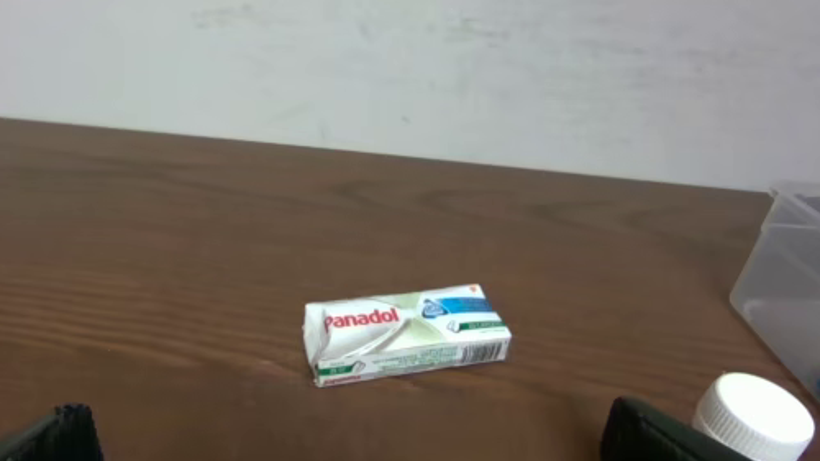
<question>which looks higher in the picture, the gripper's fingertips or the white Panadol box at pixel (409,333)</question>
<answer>the white Panadol box at pixel (409,333)</answer>
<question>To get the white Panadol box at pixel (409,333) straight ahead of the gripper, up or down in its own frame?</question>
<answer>down</answer>
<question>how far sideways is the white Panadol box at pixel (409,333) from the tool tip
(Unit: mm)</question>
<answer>right 42 millimetres</answer>
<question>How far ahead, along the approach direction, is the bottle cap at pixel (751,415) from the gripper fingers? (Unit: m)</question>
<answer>approx. 0.061 metres</answer>
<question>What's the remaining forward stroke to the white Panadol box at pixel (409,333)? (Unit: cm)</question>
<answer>approx. 19.1 centimetres</answer>
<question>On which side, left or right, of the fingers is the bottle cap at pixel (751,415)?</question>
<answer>right</answer>
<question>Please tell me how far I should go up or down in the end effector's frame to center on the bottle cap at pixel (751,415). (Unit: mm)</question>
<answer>down 58 millimetres</answer>
